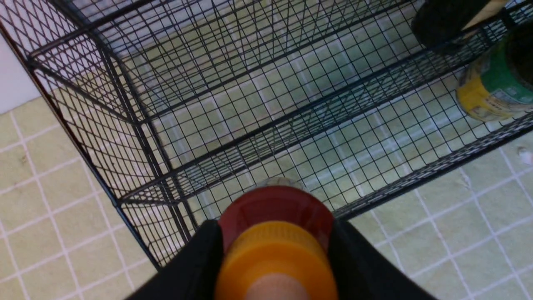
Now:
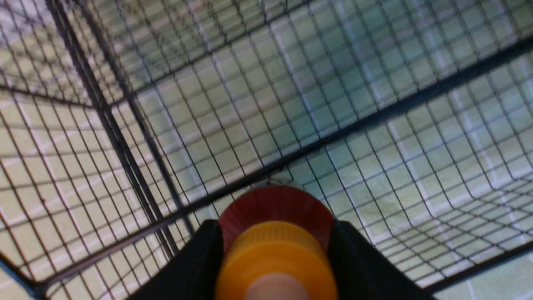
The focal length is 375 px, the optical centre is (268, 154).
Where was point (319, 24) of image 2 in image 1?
[282, 75]
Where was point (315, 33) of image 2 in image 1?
[281, 80]
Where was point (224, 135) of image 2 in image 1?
[218, 142]
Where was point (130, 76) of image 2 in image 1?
[154, 102]
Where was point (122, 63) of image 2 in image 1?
[149, 94]
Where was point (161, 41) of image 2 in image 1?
[177, 80]
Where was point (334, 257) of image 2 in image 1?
on the gripper
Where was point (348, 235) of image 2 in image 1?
on the gripper
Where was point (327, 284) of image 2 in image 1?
on the gripper
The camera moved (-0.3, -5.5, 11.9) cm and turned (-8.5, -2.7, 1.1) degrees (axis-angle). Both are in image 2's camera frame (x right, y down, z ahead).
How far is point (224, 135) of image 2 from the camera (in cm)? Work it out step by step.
Match in image 1: (218, 142)
Lens distortion: small
Without the rotation = (218, 142) rotated by (8.5, 2.7, -1.1) degrees = (235, 87)
Parallax in y = 87 - 135 = -48 px
Pixels from centre = 87 - 154 = -67 px
Depth = (focal length × move down - pixels from centre × move ahead) / parallax = (375 × (-5.5) - (-67) × 11.9) / (-48) = (-2062.5 - (-797.3)) / (-48) = -1265.2 / (-48) = 26.4 cm
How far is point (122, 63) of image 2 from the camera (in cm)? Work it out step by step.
Match in image 1: (149, 94)
Lens distortion: small
Without the rotation = (149, 94) rotated by (8.5, 2.7, -1.1) degrees = (163, 39)
Parallax in x = 163 - 122 = 41 px
Pixels from centre = 163 - 268 = -105 px
Depth = (focal length × move right - pixels from centre × move ahead) / parallax = (375 × (-0.3) - (-105) × 11.9) / 41 = (-112.5 - (-1249.5)) / 41 = 1137 / 41 = 27.7 cm
